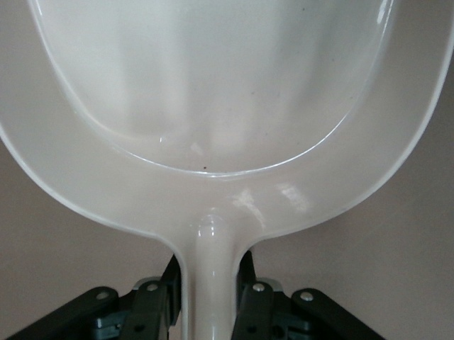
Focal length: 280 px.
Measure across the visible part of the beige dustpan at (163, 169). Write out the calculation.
Physical size ~ 18.1 cm
Endpoints: (24, 169), (395, 170)
Apparent size = sqrt((395 - 24)**2 + (170 - 169)**2) = 371 px
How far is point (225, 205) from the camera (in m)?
0.171
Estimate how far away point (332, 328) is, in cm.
9.1
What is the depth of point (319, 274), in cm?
21.0
